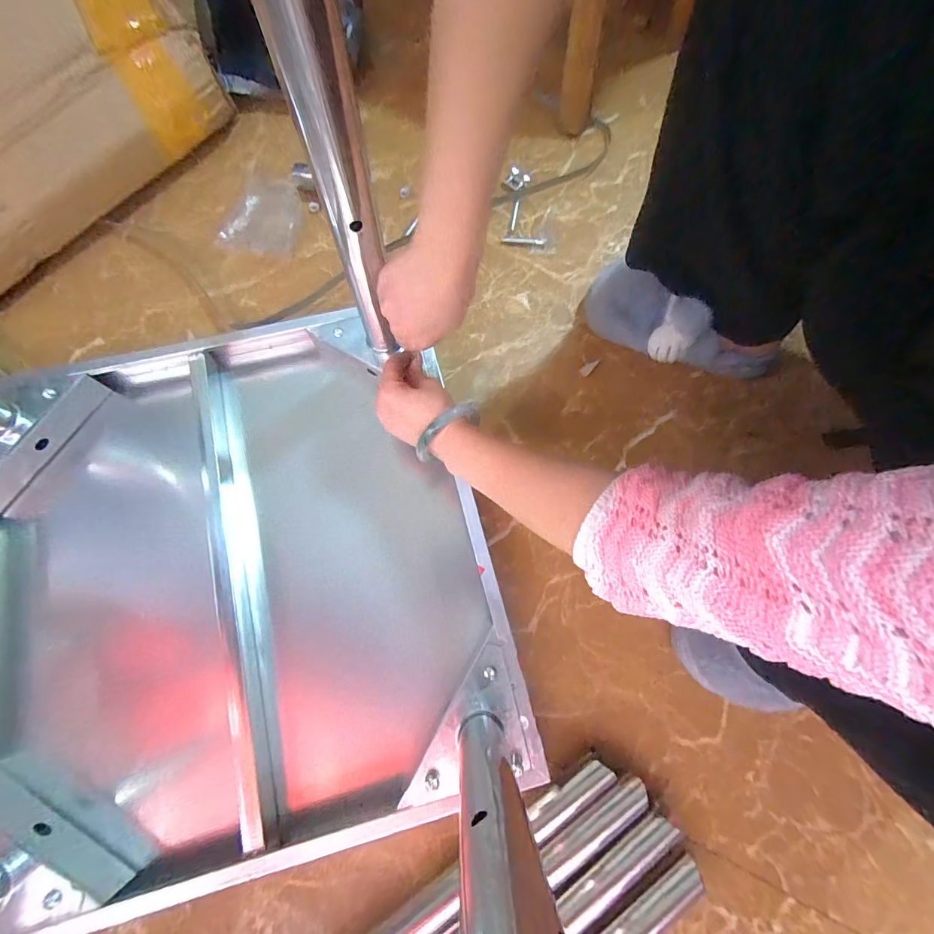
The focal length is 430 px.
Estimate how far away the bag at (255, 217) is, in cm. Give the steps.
Edge pixels: (221, 227), (301, 227)
True size ≈ 9.9 cm
Apparent size = 301 - 221 = 80 px
Distance from the camera = focal length · true size / apparent size = 430 · 9.9 / 80 = 53.2 cm
